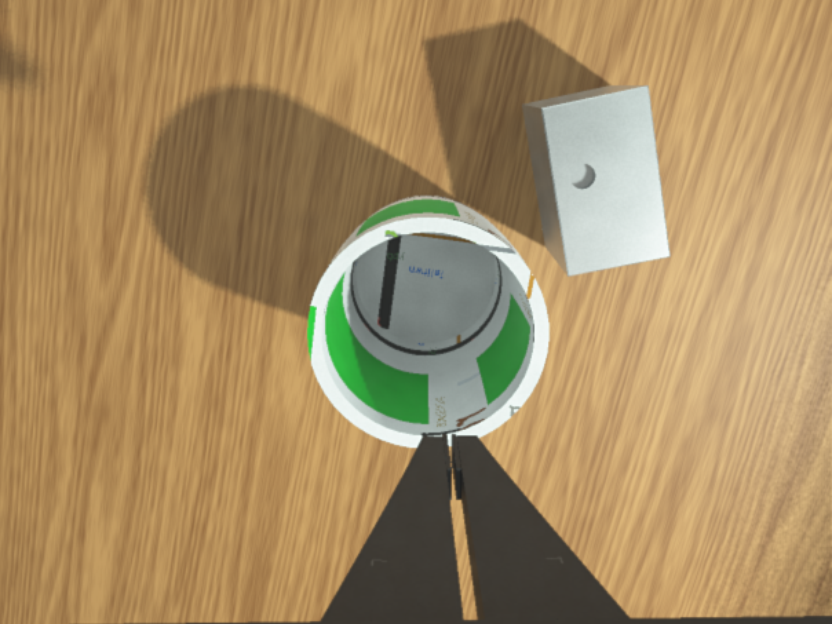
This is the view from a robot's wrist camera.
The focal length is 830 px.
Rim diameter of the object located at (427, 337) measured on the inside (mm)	70 mm
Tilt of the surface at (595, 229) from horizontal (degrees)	0 deg
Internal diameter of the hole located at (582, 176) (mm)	9 mm
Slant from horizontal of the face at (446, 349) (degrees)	84 deg
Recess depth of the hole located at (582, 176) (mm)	4 mm
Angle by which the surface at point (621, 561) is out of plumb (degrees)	90 deg
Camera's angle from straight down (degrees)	15 deg
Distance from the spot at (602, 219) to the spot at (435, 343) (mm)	100 mm
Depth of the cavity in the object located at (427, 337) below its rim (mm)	90 mm
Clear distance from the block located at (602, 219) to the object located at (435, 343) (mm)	14 mm
